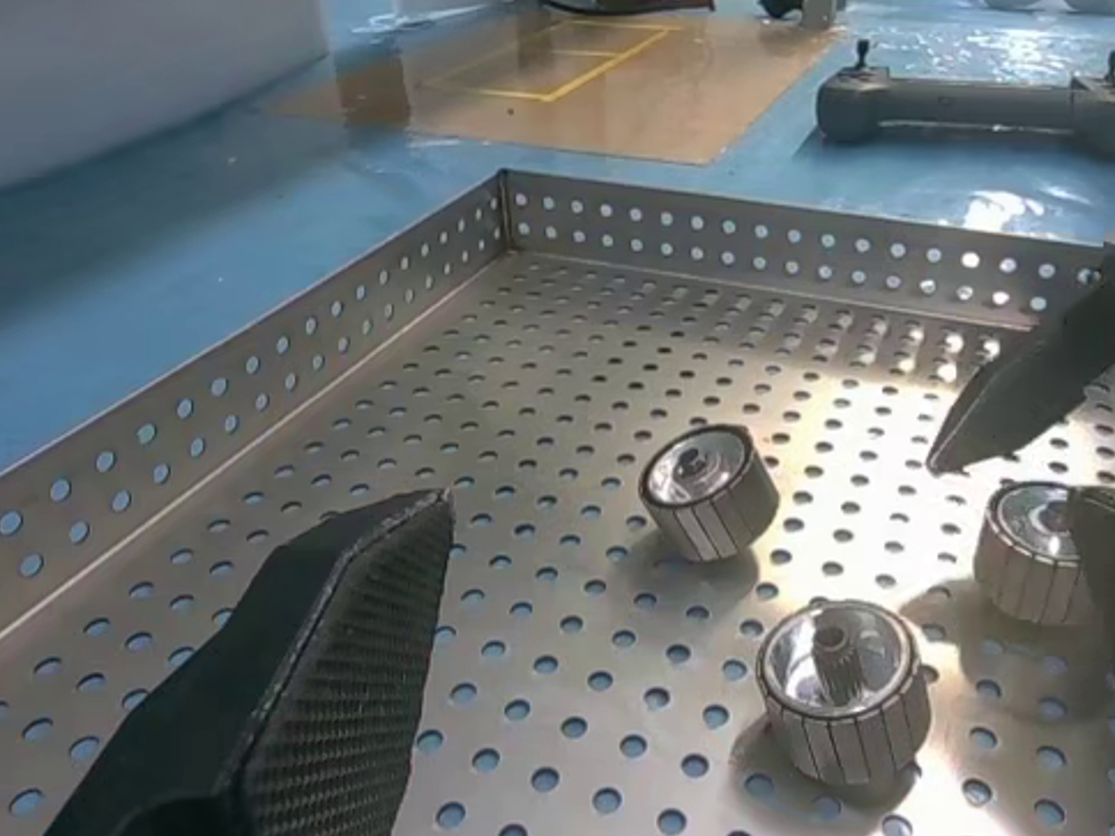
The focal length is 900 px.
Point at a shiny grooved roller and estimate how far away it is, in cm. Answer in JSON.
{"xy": [1026, 563], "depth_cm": 21.8}
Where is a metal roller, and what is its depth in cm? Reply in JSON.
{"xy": [710, 494], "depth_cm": 23.7}
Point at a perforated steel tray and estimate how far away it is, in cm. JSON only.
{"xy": [607, 821], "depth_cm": 18.7}
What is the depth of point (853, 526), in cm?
26.4
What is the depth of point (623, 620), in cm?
23.5
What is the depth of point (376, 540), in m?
0.082
